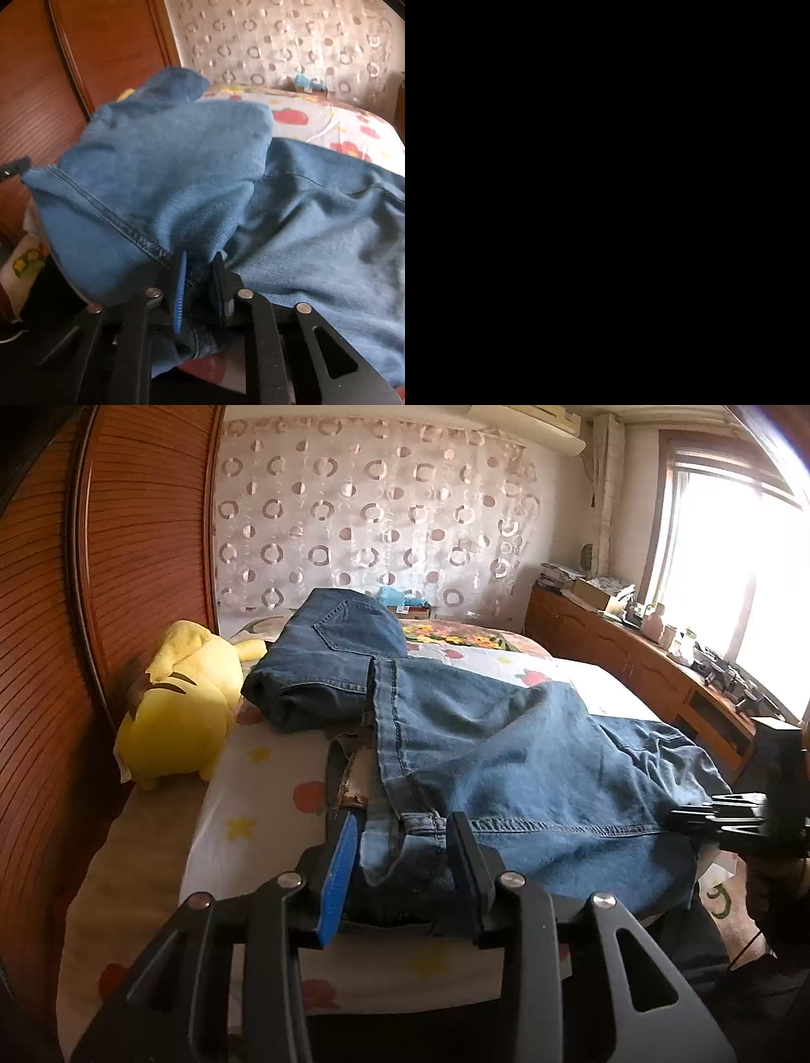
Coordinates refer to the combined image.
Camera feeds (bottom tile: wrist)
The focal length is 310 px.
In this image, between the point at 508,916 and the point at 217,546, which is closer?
the point at 508,916

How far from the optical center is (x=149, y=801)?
0.44m

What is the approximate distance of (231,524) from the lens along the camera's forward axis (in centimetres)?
142.2

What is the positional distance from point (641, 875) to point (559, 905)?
178 millimetres

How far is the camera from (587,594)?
5.227 ft

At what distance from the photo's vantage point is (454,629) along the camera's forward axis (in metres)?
1.48

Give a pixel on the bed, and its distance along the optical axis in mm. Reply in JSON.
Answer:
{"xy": [253, 800], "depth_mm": 224}

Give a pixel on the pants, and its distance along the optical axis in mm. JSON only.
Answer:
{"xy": [531, 759], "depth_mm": 217}

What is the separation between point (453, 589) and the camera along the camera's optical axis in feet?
6.58

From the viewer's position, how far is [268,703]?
0.907ft

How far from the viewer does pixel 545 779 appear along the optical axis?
0.689 ft

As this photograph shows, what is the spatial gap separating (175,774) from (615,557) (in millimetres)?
2663

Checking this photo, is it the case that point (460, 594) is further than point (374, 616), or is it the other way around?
point (460, 594)

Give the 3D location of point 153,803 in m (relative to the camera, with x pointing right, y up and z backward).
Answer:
(-0.476, -0.117, -0.446)

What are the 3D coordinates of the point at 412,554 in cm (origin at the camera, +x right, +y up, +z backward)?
(6.3, 126.0, -183.7)

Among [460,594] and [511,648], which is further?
[460,594]

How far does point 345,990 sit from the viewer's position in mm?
126

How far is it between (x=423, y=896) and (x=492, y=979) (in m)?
0.08

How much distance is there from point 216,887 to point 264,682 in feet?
0.60
